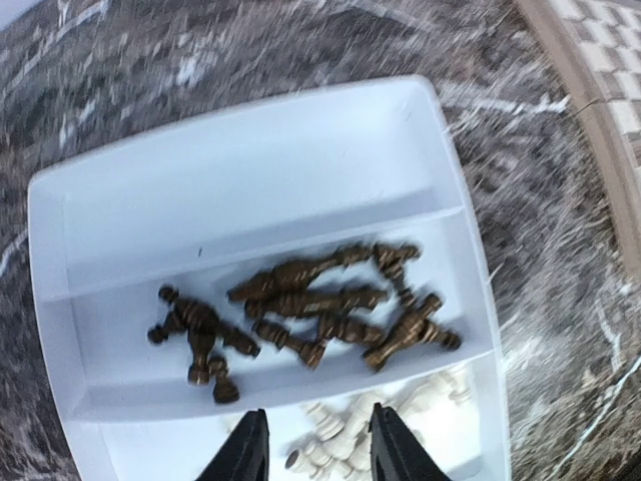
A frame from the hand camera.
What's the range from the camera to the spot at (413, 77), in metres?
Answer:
The camera is 0.22 metres from the spot at (413, 77).
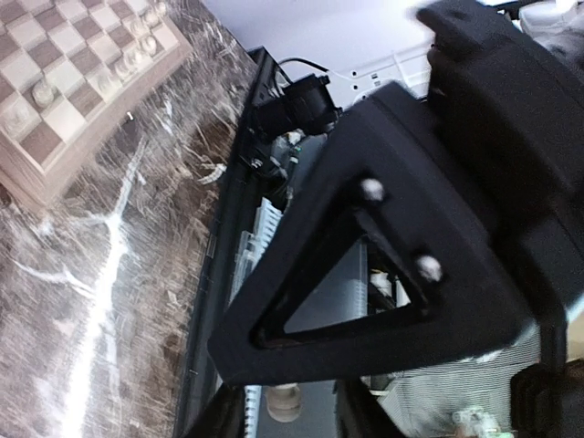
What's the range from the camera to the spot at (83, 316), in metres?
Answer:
The camera is 0.21 metres from the spot at (83, 316).
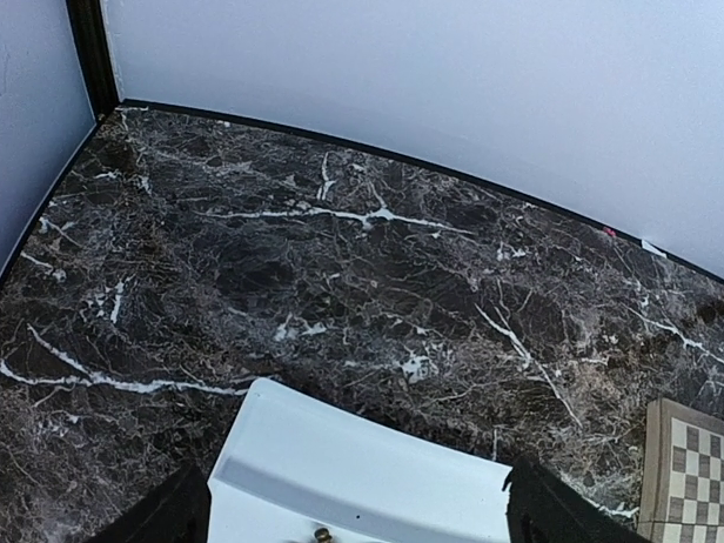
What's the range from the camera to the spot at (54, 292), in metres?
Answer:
The camera is 0.29 metres from the spot at (54, 292).
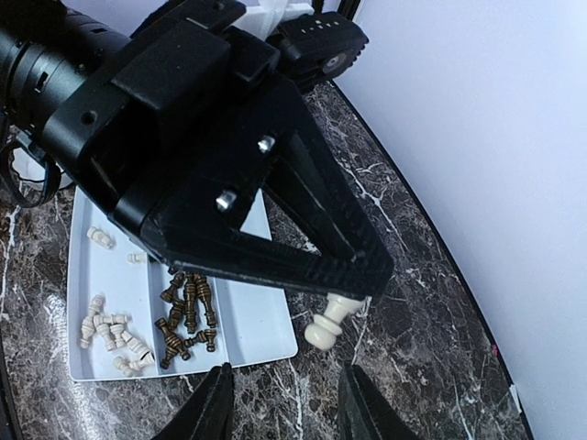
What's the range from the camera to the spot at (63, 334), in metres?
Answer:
The camera is 0.31 metres from the spot at (63, 334).
